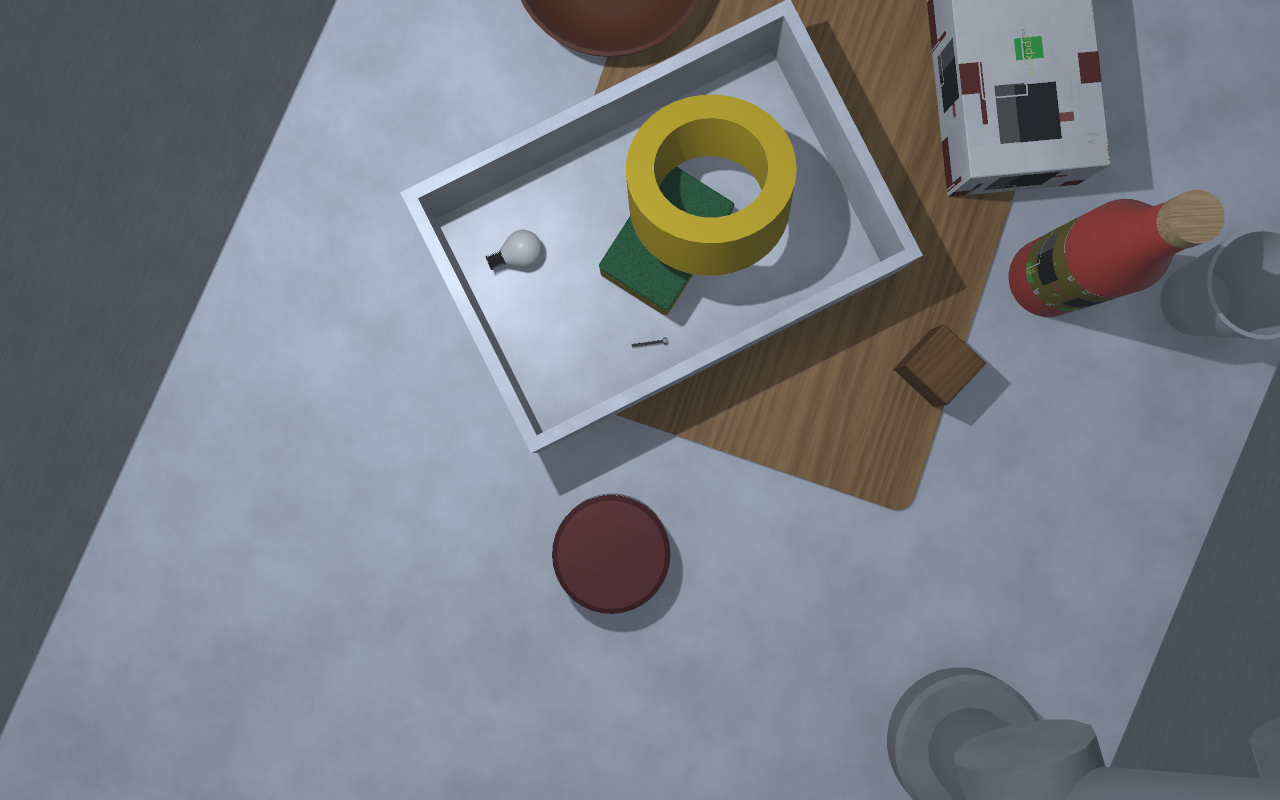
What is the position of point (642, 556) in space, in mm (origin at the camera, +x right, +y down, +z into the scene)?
(2, 112, 823)

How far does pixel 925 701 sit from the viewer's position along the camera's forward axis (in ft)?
2.688

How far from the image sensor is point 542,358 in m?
0.857

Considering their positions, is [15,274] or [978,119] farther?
[15,274]

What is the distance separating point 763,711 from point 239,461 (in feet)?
1.417

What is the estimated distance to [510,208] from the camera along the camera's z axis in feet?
2.827

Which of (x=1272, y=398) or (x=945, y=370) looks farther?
(x=1272, y=398)

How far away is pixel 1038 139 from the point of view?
2.641 feet

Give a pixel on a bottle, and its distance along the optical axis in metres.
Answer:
(1110, 252), 0.705 metres

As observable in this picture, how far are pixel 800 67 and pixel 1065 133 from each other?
19.0cm

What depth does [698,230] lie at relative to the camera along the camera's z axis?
29.58 inches

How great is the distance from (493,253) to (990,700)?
48.1 cm

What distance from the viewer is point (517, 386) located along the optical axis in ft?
2.724

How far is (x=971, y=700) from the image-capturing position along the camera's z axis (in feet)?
2.688

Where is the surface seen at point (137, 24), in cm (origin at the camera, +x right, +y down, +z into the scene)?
(-69.2, -51.7, 158.8)

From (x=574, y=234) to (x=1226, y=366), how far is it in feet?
1.636

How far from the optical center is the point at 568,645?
855 mm

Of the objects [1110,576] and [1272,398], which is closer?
[1110,576]
